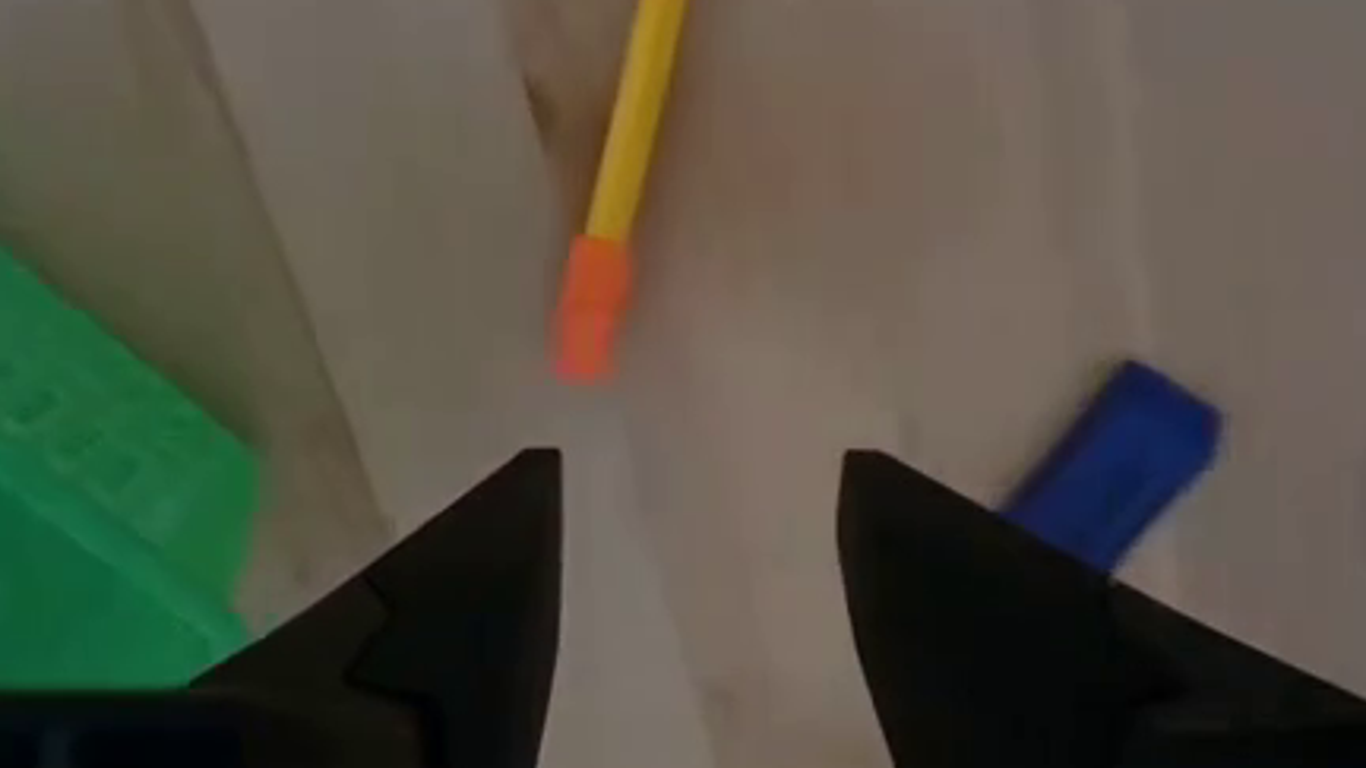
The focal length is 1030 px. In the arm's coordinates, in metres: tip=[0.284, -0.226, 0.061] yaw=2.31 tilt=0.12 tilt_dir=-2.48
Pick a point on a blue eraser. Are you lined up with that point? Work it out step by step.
Blue eraser: pixel (1114, 456)
Going straight down, the gripper lands at: (683, 350)
Error right in the image ~ 0.076 m
Error up in the image ~ -0.019 m
Image right, in the arm's axes = (cos(yaw), sin(yaw)) = (cos(2.31), sin(2.31)) = (-0.674, 0.739)
Image up, in the arm's axes = (-sin(yaw), cos(yaw)) = (-0.739, -0.674)
Move = error right * image right + error up * image up = 0.076 * (-0.674, 0.739) + (-0.019) * (-0.739, -0.674) = (-0.037, 0.069) m
New position = tip + move = (0.284, -0.226) + (-0.037, 0.069) = (0.247, -0.157) m
Distance to move = sqrt((-0.037)**2 + 0.069**2) = 0.078 m
Lined up (within 0.02 m)? 0.078 >= 0.02, so no
